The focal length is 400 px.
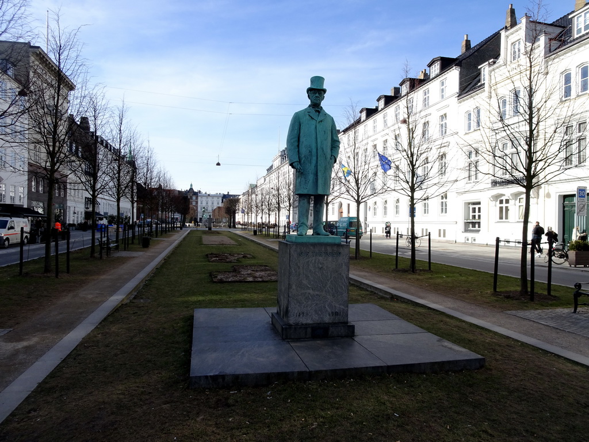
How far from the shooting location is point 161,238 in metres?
36.7

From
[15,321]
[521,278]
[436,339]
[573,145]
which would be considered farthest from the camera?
[573,145]

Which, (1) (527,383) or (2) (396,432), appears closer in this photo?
(2) (396,432)

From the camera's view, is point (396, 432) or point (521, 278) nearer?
point (396, 432)

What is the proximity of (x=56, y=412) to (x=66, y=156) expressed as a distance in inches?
429

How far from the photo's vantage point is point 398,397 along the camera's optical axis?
4.09m

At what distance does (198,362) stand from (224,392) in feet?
2.07

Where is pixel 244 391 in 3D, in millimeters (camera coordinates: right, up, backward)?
(-516, -1762, -4164)

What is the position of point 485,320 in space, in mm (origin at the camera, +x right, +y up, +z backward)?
(3629, -1888, -7645)

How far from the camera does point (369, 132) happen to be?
179 feet

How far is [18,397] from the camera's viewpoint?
391 centimetres

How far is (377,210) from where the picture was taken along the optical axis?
5212cm

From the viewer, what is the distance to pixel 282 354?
4961 millimetres

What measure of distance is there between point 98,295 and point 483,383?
837 cm

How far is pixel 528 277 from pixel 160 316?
12.0 metres

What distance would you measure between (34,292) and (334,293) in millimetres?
7928

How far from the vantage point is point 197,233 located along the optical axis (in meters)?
50.8

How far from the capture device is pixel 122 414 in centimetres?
364

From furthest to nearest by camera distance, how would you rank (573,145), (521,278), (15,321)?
(573,145)
(521,278)
(15,321)

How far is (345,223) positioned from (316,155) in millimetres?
35918

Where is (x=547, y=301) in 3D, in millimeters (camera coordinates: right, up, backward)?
(5945, -1887, -9445)

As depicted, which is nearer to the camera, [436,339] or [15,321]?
[436,339]

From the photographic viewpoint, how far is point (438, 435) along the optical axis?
133 inches
